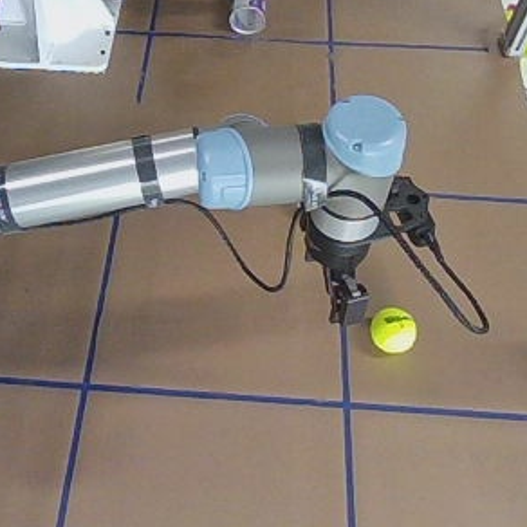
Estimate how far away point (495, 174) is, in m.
1.26
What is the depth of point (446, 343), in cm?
106.2
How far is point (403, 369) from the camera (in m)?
1.04
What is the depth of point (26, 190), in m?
0.72
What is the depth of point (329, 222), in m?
0.69
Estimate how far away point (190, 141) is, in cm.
73.2
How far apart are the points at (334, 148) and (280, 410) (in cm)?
53.8
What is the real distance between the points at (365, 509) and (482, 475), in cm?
17.9
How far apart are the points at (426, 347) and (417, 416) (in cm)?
11.4
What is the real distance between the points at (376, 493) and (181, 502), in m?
0.27
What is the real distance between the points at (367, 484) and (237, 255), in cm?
41.1
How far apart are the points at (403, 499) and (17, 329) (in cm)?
63.4
